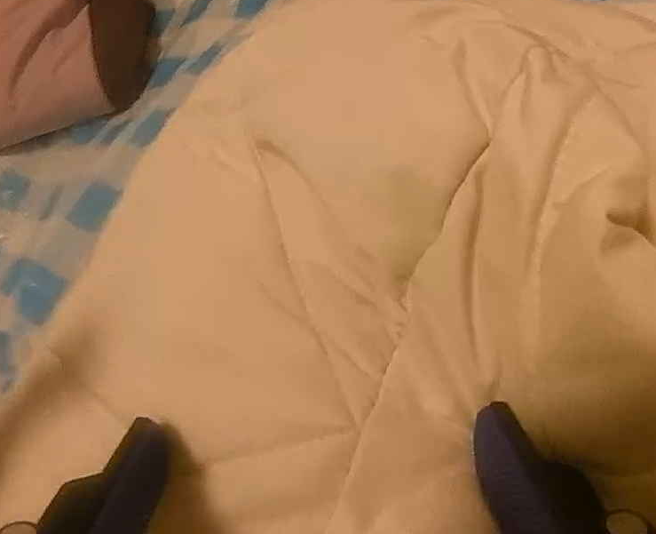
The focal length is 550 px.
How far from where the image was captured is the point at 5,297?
634mm

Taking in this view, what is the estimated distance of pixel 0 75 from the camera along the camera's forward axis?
0.65 m

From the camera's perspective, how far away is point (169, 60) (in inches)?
28.08

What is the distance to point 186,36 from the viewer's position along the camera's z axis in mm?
711

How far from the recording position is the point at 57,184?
2.337ft

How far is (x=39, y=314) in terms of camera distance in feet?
1.84

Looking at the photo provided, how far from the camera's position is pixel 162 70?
714mm

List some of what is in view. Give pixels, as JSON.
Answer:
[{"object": "cream quilted coat", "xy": [499, 274]}]

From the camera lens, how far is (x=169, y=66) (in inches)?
27.94
